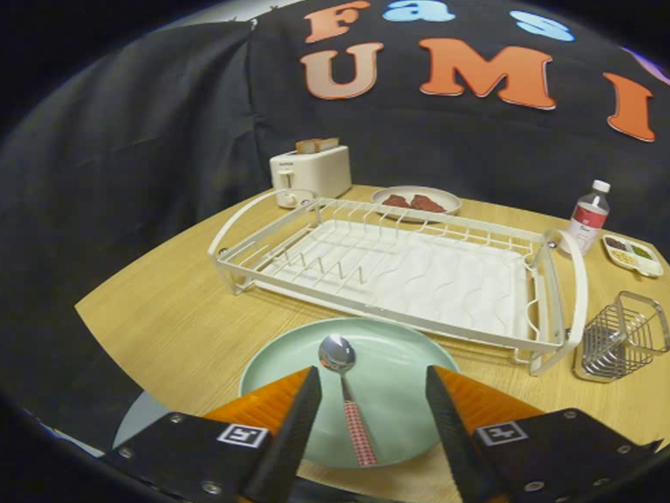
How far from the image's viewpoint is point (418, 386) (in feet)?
0.726

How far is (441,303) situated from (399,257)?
127 millimetres

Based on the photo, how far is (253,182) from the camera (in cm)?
114.0

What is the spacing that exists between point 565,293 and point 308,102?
961mm

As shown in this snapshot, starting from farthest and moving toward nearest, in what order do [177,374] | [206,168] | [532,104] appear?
[206,168], [532,104], [177,374]

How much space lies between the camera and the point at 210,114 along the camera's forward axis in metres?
0.870

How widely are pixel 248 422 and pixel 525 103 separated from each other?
855 millimetres

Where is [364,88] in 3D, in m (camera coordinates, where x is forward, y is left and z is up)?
(0.739, -0.072, 0.582)

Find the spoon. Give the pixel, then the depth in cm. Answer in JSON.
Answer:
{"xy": [348, 403], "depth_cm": 20.6}

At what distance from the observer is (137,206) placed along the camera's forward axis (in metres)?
0.786

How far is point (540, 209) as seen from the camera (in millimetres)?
642

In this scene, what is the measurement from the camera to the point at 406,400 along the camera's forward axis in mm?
210

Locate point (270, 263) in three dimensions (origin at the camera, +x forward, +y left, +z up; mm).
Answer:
(458, 106, -21)

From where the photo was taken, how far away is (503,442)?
5.2 cm

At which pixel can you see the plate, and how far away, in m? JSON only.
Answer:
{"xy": [400, 386], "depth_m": 0.224}

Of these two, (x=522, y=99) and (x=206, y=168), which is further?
(x=206, y=168)

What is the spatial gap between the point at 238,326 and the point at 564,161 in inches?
33.23

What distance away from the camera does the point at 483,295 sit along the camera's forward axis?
0.344 meters

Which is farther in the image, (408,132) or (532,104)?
(408,132)
